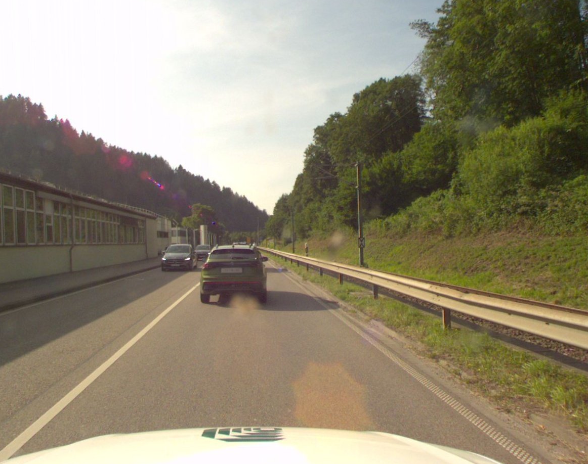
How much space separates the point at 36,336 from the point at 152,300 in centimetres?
524

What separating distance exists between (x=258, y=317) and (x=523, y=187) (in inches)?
856

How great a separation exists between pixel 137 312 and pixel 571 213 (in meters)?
20.4

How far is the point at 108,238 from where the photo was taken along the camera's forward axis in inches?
1262

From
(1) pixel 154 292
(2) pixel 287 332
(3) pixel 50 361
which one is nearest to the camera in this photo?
(3) pixel 50 361

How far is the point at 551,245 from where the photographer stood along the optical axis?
2185 cm

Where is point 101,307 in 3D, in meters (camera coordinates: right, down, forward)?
(-4.80, 1.85, 11.61)

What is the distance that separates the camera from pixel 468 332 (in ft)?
23.7

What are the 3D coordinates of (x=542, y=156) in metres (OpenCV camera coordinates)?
(13.61, -4.09, 29.46)

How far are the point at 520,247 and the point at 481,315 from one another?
61.2 feet

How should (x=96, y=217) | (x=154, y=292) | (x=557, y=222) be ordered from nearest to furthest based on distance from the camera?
(x=154, y=292), (x=557, y=222), (x=96, y=217)

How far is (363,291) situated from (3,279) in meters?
13.4

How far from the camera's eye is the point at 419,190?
60847 millimetres

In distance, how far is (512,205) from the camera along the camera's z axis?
89.1 feet

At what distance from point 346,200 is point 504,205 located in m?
35.1

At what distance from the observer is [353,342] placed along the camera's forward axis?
754cm

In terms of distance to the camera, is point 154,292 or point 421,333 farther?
point 154,292

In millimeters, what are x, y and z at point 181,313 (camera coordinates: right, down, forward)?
(-2582, 1806, 10754)

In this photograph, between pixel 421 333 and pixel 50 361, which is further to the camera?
pixel 421 333

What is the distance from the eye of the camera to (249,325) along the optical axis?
9022mm

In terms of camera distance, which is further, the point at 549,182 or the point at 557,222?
the point at 549,182

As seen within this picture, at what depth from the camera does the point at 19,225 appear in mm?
18759

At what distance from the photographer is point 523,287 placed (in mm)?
18750
